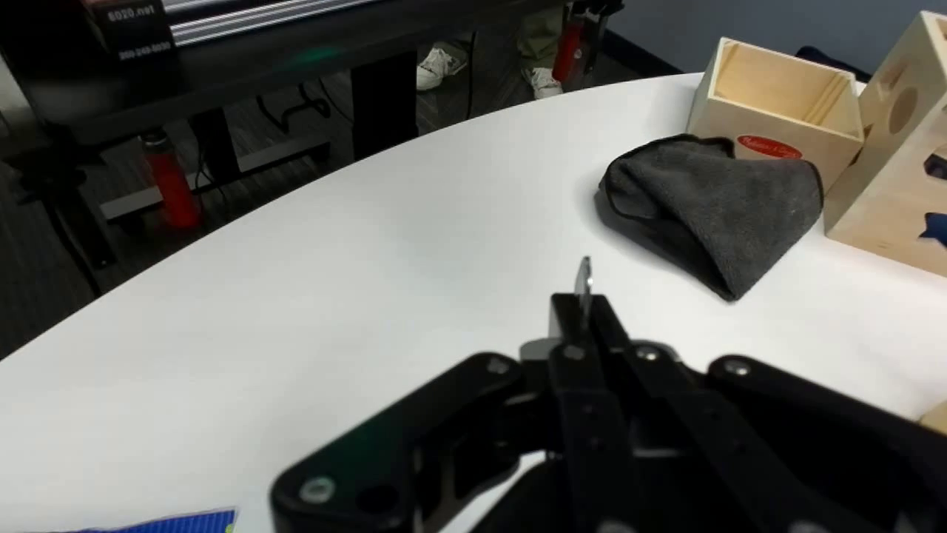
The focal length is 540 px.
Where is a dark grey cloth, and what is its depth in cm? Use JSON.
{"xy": [718, 209], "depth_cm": 39.2}
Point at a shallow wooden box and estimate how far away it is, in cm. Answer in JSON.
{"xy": [751, 113], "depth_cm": 46.2}
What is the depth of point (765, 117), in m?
0.461
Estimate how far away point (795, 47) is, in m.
1.671
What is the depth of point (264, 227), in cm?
39.0
